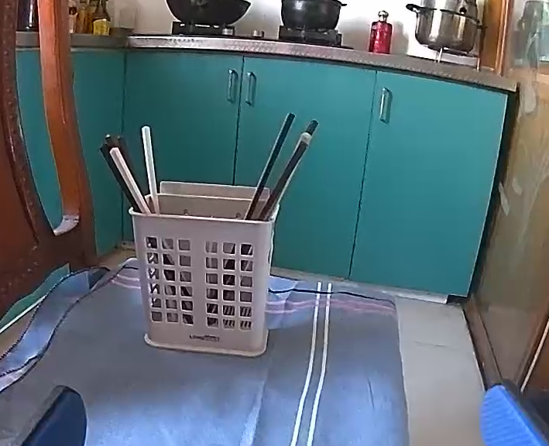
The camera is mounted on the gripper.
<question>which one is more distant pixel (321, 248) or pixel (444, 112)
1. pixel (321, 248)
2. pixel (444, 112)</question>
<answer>1</answer>
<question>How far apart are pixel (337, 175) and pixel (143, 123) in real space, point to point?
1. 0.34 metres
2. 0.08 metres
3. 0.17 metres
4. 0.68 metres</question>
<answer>4</answer>
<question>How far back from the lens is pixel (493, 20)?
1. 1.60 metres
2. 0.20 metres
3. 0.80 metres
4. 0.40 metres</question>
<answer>1</answer>
